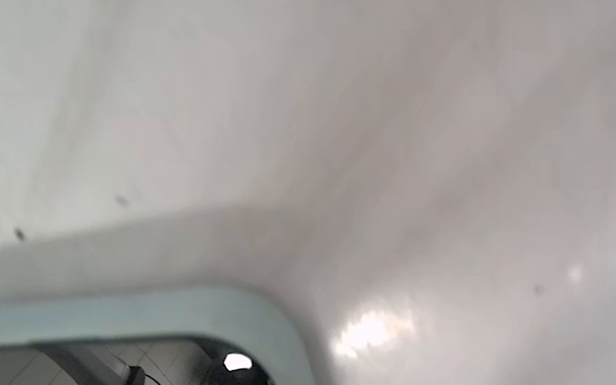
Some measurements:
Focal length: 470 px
What depth does the camera see the spot at (90, 202) at?
A) 5.6 cm
B) 11.3 cm
C) 8.0 cm
D) 16.0 cm
C
please estimate depth for the spot at (515, 267)
A) 3.7 cm
B) 6.8 cm
C) 2.0 cm
D) 12.4 cm
B
What's the range from the camera to the spot at (91, 286)?
A) 4.6 cm
B) 8.8 cm
B
Let me check the distance from the spot at (198, 41) to the spot at (253, 323).
A) 4.0 cm
B) 7.1 cm
C) 2.2 cm
A
What's the depth to the spot at (253, 323)?
A) 5.2 cm
B) 7.7 cm
C) 11.4 cm
B
Is the spot at (423, 203) less than 5 cm out from the lens?
A) Yes
B) No
B
From the camera, how far is the spot at (198, 41)?
A) 4.0 cm
B) 2.4 cm
C) 1.5 cm
D) 6.6 cm
D
